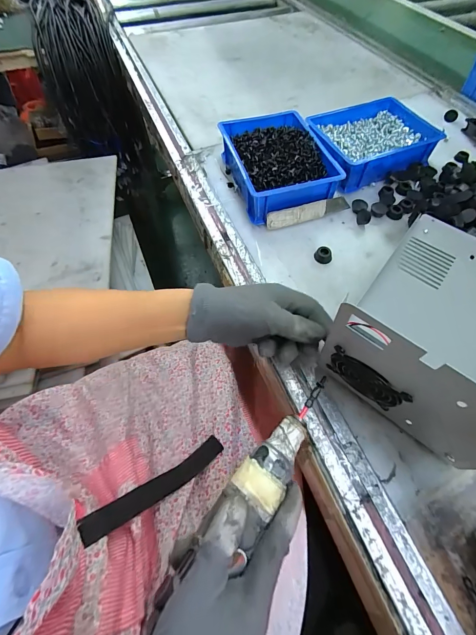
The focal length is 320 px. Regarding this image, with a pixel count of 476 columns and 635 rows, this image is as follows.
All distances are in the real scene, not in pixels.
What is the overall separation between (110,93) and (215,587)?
1169mm

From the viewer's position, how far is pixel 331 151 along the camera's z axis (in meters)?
0.461

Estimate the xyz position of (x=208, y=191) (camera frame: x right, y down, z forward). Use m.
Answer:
(-0.047, -0.213, 0.502)

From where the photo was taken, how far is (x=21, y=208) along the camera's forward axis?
2.875 ft

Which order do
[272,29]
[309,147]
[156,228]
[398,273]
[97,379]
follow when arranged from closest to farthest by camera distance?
[398,273] < [309,147] < [97,379] < [272,29] < [156,228]

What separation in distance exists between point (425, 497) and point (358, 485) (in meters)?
0.061

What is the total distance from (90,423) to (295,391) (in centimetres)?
26.2

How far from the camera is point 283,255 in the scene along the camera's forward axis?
1.462 feet

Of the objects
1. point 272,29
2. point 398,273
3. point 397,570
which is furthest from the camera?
point 272,29

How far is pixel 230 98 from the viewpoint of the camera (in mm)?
640

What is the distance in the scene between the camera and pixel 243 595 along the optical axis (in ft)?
0.810

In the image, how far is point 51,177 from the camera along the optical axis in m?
0.908

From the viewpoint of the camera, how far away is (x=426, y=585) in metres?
0.292

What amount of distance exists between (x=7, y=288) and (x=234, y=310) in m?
0.203

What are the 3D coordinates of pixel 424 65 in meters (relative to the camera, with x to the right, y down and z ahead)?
(0.480, -0.650, 0.691)

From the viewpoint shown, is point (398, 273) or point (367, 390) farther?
point (398, 273)

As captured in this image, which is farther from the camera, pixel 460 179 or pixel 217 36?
pixel 217 36

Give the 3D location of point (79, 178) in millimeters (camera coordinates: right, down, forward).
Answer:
(-449, -409, 885)

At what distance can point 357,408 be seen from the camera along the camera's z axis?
35.3 cm

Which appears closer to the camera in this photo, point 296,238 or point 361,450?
point 361,450

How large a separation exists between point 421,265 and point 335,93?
0.530 m

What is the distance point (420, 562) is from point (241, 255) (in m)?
0.352

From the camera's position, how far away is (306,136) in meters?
0.460
